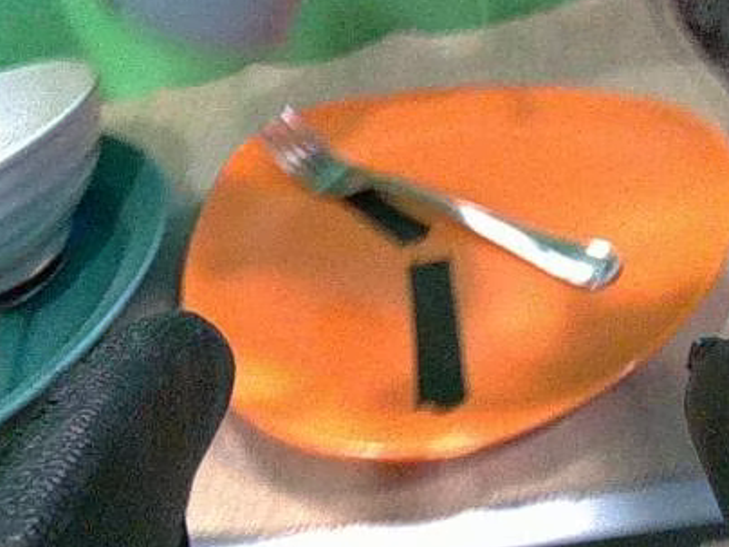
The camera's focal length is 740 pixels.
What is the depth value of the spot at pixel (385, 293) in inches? approx. 11.6 inches
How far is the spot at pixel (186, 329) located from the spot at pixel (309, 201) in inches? approx. 10.0 inches
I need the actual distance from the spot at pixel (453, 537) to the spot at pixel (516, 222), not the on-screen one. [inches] approx. 5.4 inches
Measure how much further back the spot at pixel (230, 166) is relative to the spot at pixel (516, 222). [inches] approx. 2.4 inches
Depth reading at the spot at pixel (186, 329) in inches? approx. 3.7 inches
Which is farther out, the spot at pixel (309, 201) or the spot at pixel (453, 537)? the spot at pixel (309, 201)
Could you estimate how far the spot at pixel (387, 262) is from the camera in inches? approx. 12.1 inches
